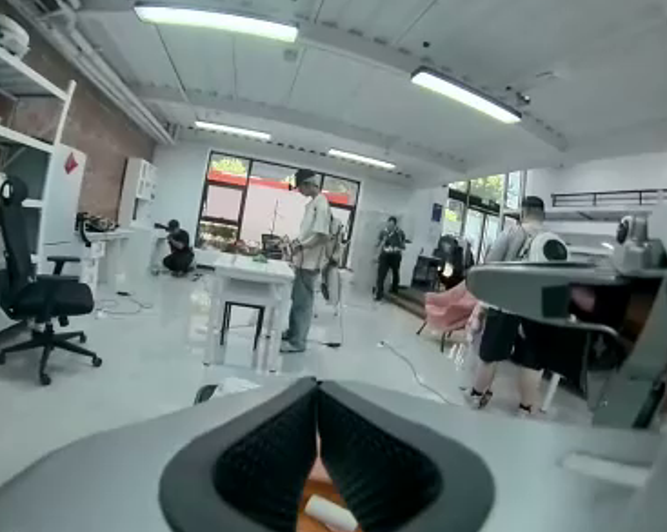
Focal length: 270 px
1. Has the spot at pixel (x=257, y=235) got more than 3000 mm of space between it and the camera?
yes
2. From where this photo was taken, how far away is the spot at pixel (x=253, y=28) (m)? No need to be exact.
Close to 1.48 m.
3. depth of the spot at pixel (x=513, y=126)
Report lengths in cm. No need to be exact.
Looks like 288 cm.
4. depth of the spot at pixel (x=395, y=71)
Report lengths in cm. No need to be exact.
206 cm, roughly.
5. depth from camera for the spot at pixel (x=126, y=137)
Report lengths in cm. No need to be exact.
Looks like 334 cm.
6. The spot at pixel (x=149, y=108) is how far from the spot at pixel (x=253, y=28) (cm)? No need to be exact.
Best guess: 328 cm.
